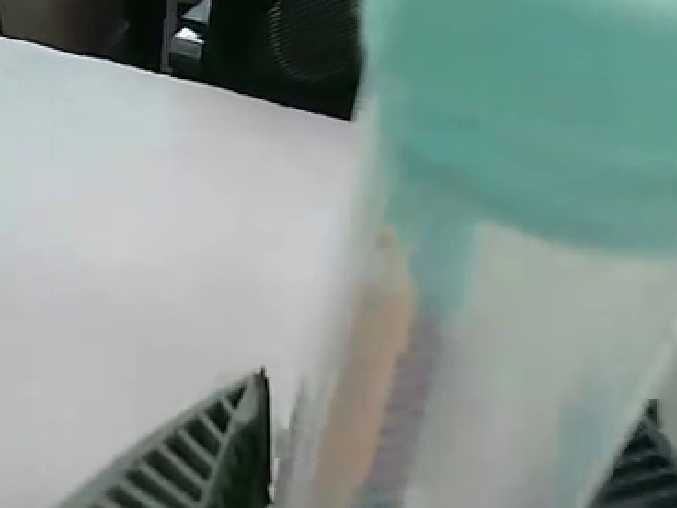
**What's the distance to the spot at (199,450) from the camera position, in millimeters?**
About 110 mm from the camera.

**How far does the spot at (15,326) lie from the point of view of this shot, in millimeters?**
302 mm, roughly.

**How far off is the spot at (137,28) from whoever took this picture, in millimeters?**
1440 mm, roughly.

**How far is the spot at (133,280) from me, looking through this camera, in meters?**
Maybe 0.334 m.

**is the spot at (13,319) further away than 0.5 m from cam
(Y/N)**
N

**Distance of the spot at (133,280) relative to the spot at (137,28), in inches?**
My estimate is 47.6 in.

